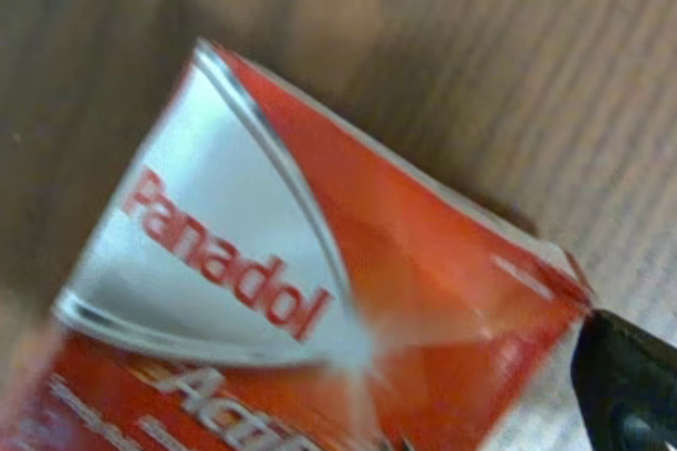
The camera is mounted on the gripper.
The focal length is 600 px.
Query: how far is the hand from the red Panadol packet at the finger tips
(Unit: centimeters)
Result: 1.2cm
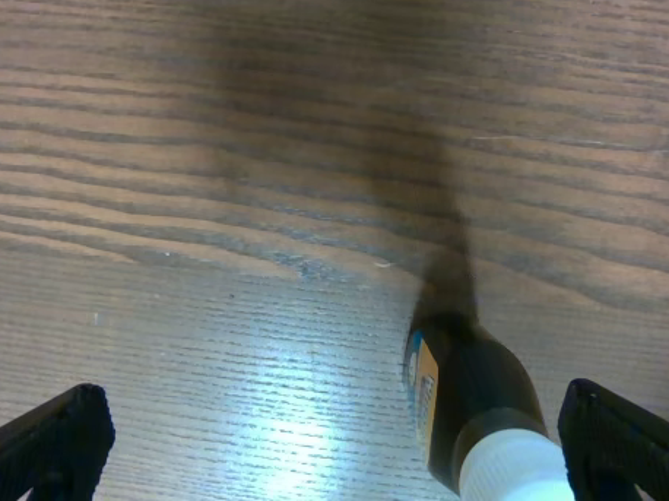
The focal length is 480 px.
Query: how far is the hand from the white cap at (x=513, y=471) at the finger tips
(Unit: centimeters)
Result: 4.7cm
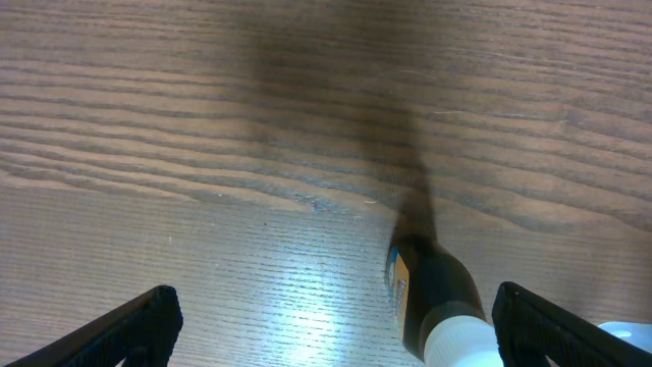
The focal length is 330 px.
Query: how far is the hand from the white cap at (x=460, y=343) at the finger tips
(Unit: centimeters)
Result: 4.6cm
